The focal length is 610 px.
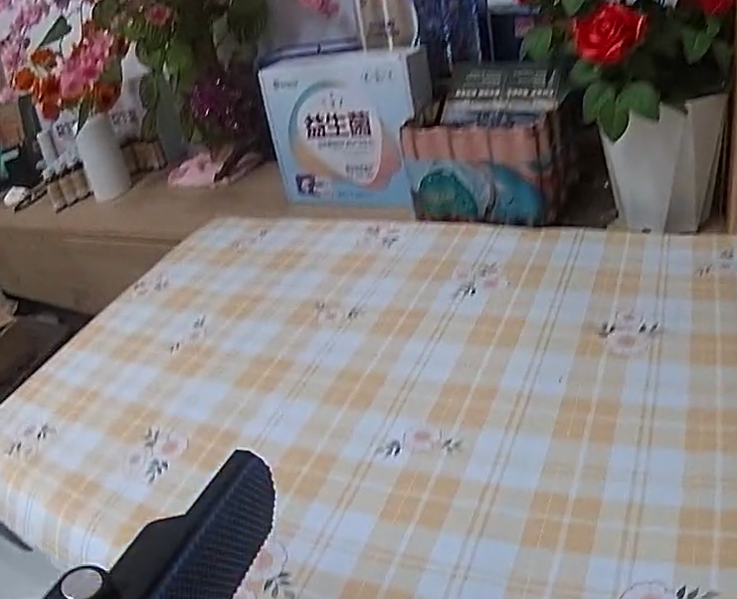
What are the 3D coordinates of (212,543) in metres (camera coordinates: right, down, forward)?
(-0.028, 0.040, 0.096)

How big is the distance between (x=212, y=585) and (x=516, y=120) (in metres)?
0.807

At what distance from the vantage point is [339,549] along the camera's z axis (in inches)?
16.14

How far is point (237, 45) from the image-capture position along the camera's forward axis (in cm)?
123.3

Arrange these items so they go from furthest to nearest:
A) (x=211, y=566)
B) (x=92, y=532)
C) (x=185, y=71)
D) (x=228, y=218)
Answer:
(x=185, y=71), (x=228, y=218), (x=92, y=532), (x=211, y=566)

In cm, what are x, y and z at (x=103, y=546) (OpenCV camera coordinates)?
(-23.3, 20.1, 45.3)

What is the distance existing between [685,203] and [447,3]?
1.519ft

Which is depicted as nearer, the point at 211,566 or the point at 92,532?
the point at 211,566

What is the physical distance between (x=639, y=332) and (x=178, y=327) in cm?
51.6

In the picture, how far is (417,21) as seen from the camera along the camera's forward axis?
87.9cm

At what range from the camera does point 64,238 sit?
4.264 feet

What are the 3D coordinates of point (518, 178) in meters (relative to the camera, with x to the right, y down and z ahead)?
(0.184, -0.151, 0.735)

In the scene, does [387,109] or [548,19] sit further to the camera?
[387,109]

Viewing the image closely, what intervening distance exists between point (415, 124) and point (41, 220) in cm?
106.3

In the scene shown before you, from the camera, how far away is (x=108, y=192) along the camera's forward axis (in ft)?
4.389

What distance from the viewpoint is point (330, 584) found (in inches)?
15.21

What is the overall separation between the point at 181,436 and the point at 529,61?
28.92 inches

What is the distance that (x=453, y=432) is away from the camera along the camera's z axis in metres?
0.481

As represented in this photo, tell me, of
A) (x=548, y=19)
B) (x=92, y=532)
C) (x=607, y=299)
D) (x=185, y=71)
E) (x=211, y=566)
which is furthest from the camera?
(x=185, y=71)

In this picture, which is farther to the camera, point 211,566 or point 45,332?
point 45,332

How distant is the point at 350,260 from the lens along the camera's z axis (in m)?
0.766

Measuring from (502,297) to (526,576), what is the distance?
0.332 meters

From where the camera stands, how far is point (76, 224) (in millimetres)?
1283
